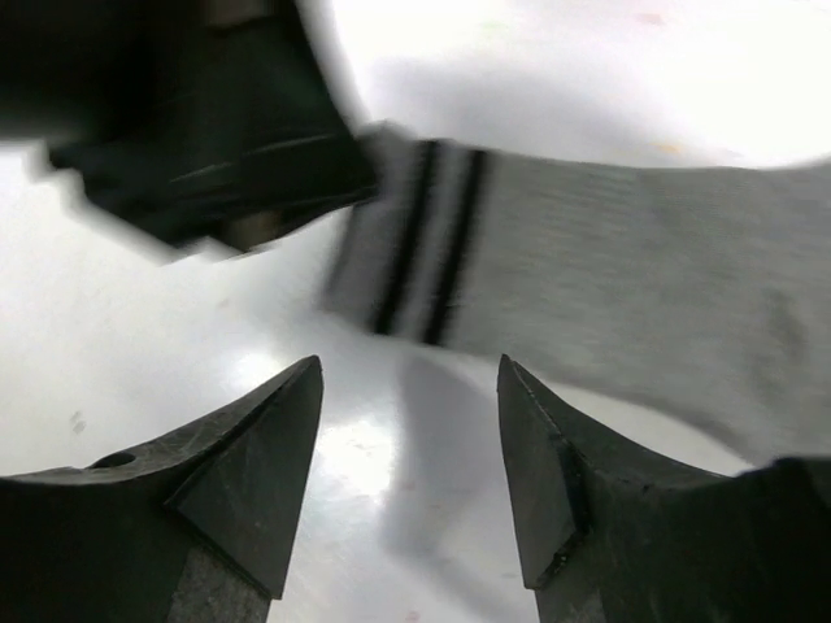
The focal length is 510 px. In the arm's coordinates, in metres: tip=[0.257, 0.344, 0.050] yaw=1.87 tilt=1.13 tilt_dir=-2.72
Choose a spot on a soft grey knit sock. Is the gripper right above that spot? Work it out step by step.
Soft grey knit sock: pixel (668, 291)
Spot straight below the gripper: (441, 385)
Gap right in the image ≈ 0.081 m
Gap up in the image ≈ 0.031 m
Image right, in the arm's axes = (cos(yaw), sin(yaw)) = (cos(1.87), sin(1.87)) = (-0.295, 0.956)
Image up, in the arm's axes = (-sin(yaw), cos(yaw)) = (-0.956, -0.295)
Move = gap right × image right + gap up × image up = 0.081 × (-0.295, 0.956) + 0.031 × (-0.956, -0.295) = (-0.054, 0.068) m
Goal = tip + move = (0.257, 0.344) + (-0.054, 0.068) = (0.203, 0.412) m
Length of the move = √((-0.054)² + 0.068²) = 0.087 m
Lined up (within 0.02 m)? 0.087 ≥ 0.02, so no
